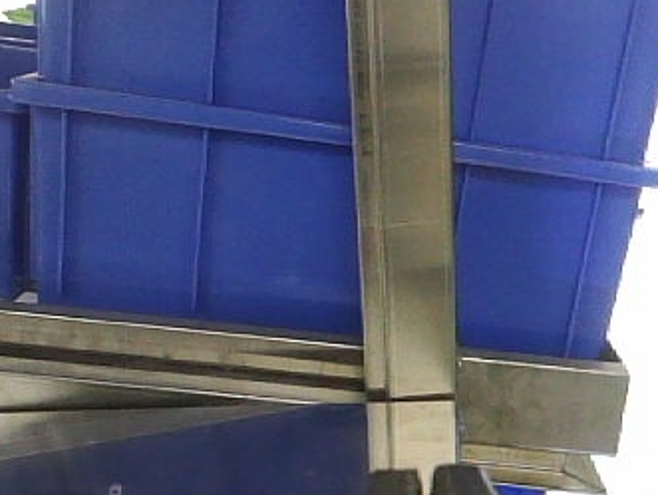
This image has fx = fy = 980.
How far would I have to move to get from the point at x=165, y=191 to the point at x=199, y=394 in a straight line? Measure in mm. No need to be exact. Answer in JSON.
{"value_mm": 157}

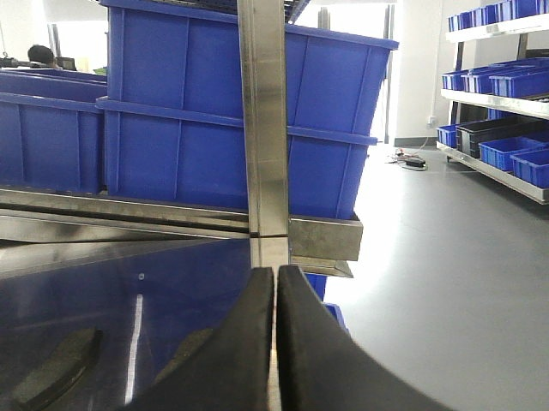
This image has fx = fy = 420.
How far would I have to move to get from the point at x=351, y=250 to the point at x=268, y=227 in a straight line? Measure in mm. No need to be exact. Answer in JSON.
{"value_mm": 164}

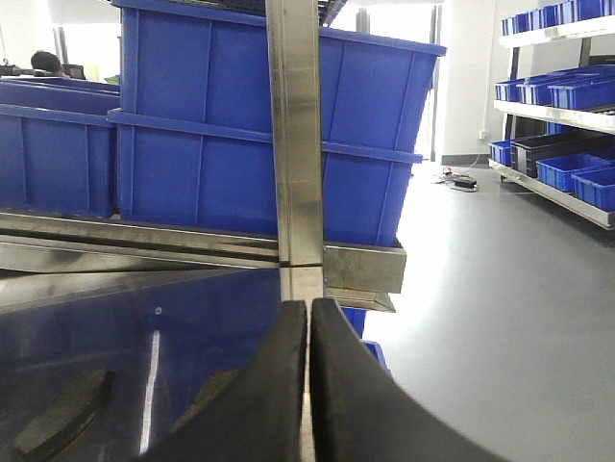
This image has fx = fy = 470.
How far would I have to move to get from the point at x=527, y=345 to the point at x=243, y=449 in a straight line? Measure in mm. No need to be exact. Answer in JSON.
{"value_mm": 2290}

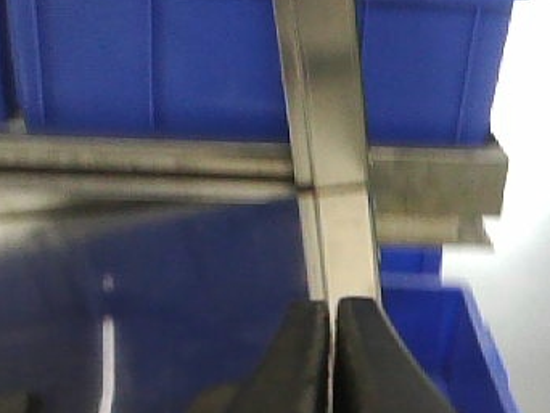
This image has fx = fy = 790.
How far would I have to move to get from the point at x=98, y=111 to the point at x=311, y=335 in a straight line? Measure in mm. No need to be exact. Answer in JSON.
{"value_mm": 672}

